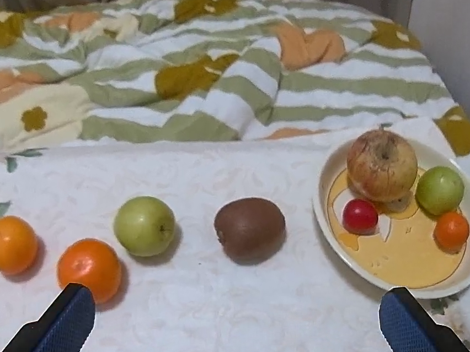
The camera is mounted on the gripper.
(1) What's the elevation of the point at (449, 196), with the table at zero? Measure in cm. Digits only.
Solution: 4.2
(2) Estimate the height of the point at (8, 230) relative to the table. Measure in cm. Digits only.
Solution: 4.5
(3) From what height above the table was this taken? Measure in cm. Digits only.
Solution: 27.9
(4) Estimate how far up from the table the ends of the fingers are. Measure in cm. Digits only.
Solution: 15.4
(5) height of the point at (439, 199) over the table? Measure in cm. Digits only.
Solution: 3.6
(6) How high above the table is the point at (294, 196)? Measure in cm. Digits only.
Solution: 0.0
